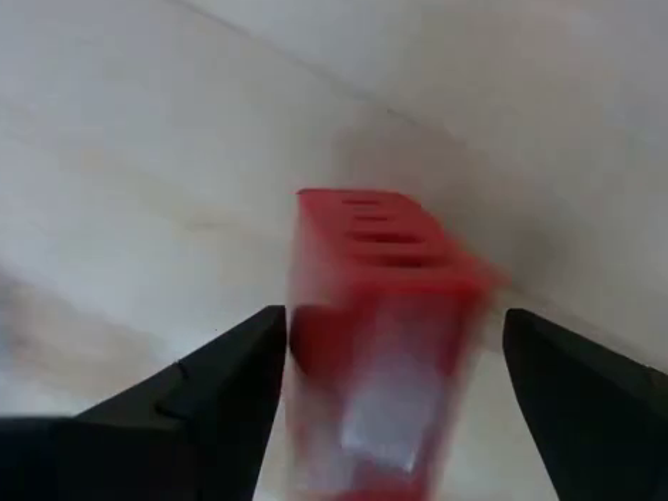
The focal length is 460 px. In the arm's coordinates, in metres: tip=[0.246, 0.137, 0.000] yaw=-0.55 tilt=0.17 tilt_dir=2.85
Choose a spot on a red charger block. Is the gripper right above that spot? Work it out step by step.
Red charger block: pixel (392, 288)
Going straight down, the gripper lands at: (396, 326)
Offset right in the picture ~ 0.000 m
Offset up in the picture ~ 0.025 m
Picture right, in the arm's axes = (cos(yaw), sin(yaw)) = (cos(-0.55), sin(-0.55)) = (0.853, -0.523)
Picture up, in the arm's axes = (-sin(yaw), cos(yaw)) = (0.523, 0.853)
Move = offset right * picture right + offset up * picture up = 0.000 * (0.853, -0.523) + 0.025 * (0.523, 0.853) = (0.013, 0.021) m
Goal = tip + move = (0.246, 0.137) + (0.013, 0.021) = (0.259, 0.158) m
Length of the move = sqrt(0.013**2 + 0.021**2) = 0.025 m
Lined up (within 0.02 m)? 0.025 >= 0.02, so no
